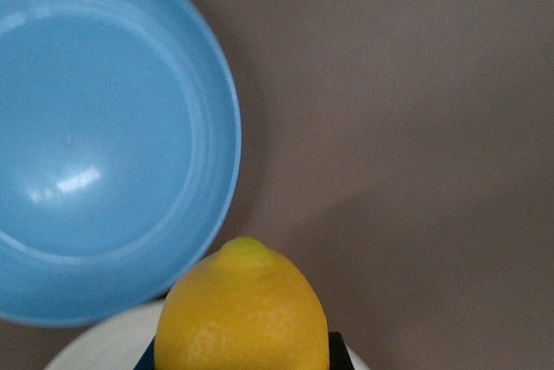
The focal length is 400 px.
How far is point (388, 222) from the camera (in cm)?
23.1
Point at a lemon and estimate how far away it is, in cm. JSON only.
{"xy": [243, 352], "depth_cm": 11.2}
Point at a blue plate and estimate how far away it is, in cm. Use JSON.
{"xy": [90, 133], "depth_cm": 21.6}
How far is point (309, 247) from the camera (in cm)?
23.1
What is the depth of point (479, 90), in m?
0.22
